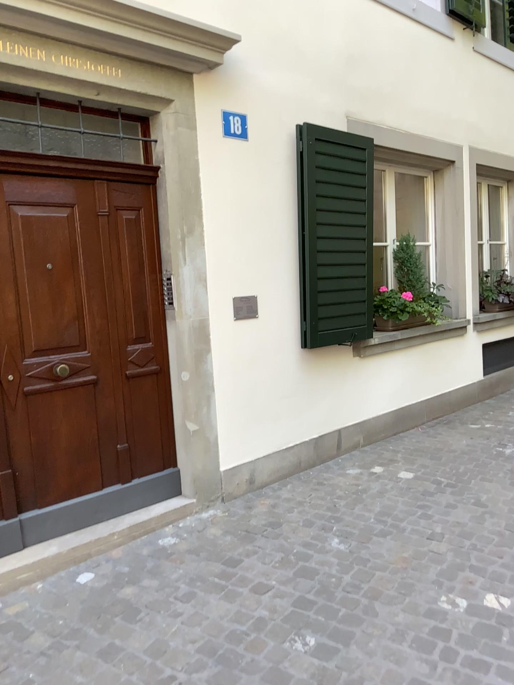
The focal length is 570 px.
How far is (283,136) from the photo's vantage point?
150 inches

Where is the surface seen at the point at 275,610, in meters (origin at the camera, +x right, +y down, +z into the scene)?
(0.08, 1.15, 2.43)

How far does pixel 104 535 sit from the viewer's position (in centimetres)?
302

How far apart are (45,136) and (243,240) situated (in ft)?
4.27

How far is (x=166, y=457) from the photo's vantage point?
347 centimetres

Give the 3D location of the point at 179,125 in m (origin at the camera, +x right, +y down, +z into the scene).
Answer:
(-0.45, -1.23, 3.26)

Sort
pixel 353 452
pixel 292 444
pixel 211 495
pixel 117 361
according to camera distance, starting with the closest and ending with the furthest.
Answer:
pixel 117 361
pixel 211 495
pixel 292 444
pixel 353 452

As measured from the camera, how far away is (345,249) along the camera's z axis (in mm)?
4141

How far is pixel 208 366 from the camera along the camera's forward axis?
3.44 meters

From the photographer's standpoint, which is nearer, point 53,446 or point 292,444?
point 53,446

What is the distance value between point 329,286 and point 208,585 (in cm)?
222

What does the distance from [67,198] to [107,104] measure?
563 millimetres

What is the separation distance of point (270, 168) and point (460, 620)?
2.78 metres

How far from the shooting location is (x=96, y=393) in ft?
10.4

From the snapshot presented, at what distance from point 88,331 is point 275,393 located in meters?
1.36

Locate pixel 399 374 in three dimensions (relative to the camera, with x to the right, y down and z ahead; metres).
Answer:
(1.21, 0.29, 4.89)

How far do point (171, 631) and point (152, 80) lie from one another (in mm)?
2729

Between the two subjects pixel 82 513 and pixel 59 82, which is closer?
pixel 59 82

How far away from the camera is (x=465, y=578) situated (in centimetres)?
263

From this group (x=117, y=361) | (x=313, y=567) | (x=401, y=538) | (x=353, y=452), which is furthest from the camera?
(x=353, y=452)

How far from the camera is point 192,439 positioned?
3447mm

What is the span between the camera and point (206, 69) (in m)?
3.29

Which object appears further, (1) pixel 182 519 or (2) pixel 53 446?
(1) pixel 182 519
